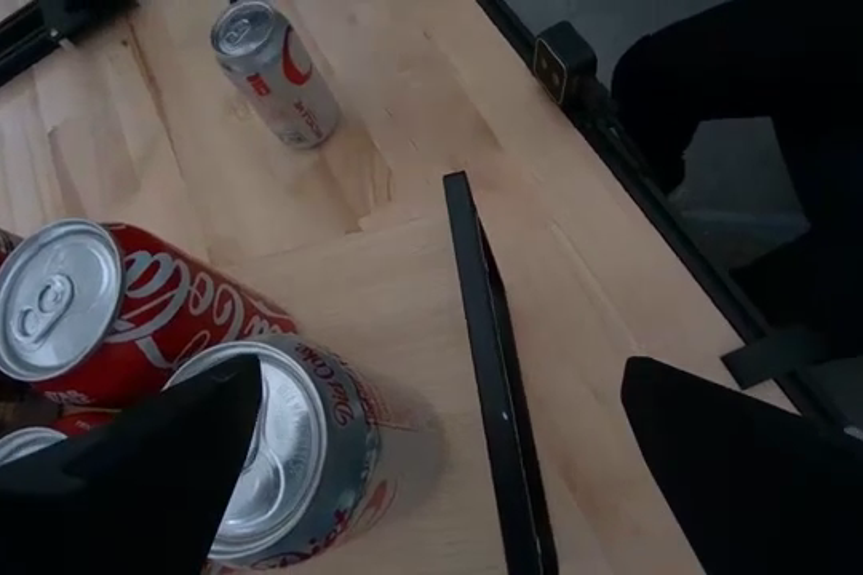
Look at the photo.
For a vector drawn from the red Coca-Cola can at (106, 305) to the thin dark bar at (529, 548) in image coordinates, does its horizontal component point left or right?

right

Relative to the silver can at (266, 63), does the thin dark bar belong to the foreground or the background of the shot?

the foreground

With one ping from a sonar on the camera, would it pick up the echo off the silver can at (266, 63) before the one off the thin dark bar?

no

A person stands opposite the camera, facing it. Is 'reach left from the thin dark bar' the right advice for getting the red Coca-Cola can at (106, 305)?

no

